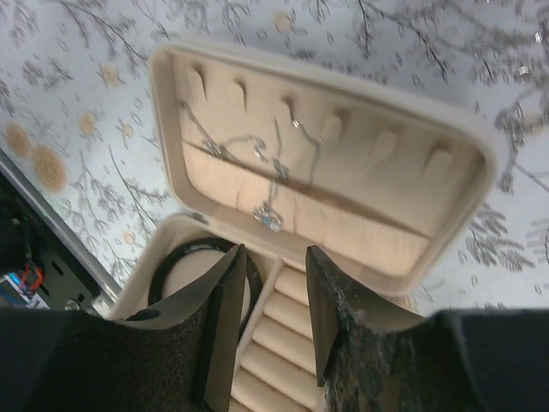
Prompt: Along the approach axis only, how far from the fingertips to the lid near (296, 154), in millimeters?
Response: About 49 mm along the axis.

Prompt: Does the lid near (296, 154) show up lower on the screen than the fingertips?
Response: No.

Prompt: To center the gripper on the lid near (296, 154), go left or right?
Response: Right!

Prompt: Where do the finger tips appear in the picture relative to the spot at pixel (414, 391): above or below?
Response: The finger tips appear above the spot at pixel (414, 391) in the picture.

